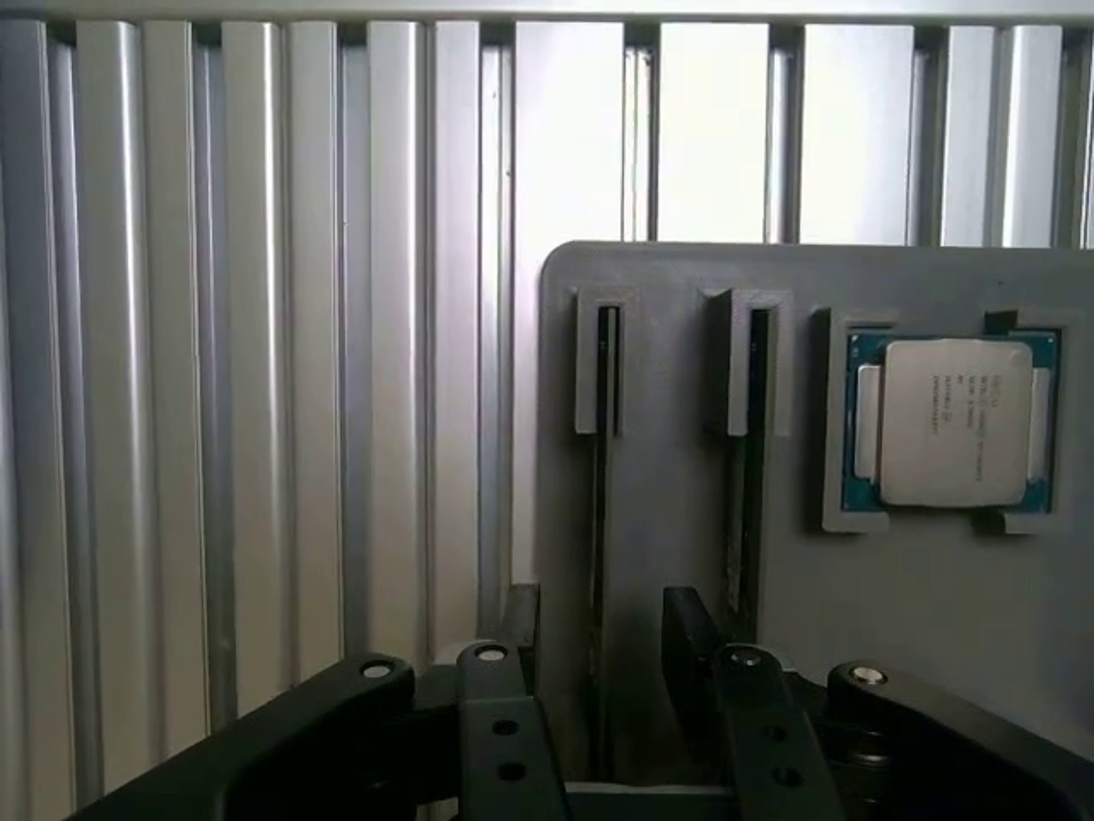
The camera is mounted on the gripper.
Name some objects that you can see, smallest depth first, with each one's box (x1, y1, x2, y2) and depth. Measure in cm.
- silver CPU processor: [856, 339, 1046, 508]; 16.7 cm
- gray plastic tray: [535, 243, 1094, 783]; 17.2 cm

